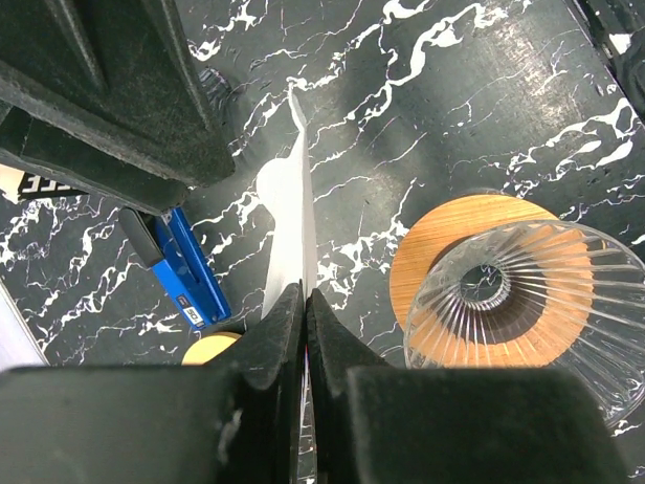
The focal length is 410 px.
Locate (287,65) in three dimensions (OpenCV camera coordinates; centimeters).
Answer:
(-3.2, -16.3, 37.8)

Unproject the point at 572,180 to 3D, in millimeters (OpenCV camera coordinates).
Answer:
(195, -48, 323)

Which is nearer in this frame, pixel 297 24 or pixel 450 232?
pixel 450 232

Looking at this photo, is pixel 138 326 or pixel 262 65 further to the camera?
pixel 138 326

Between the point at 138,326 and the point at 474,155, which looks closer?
the point at 474,155

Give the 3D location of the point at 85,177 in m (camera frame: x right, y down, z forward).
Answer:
(-0.072, -0.020, 0.123)

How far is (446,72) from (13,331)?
2.094ft

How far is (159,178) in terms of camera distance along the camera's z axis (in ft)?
0.446

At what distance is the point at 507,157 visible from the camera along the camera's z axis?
335 mm

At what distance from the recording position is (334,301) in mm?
402

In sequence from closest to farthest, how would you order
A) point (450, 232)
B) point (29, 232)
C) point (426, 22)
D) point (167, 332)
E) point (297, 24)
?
point (450, 232) < point (426, 22) < point (297, 24) < point (167, 332) < point (29, 232)

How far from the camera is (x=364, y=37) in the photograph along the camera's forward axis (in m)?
0.353

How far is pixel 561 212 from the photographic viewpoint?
0.331 metres

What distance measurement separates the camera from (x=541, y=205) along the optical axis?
1.093 ft

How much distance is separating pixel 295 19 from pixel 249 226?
198 mm

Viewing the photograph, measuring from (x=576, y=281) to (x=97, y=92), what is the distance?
0.655ft

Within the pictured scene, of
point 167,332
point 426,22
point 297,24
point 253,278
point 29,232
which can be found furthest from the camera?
point 29,232

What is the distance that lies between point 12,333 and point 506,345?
636 mm

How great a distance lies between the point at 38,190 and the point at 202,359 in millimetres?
225

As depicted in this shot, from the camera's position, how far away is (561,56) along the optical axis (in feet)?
1.024

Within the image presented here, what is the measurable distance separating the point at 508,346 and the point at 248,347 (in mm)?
175

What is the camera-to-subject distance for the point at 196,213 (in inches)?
17.11

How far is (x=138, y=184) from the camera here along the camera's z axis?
13.2 cm
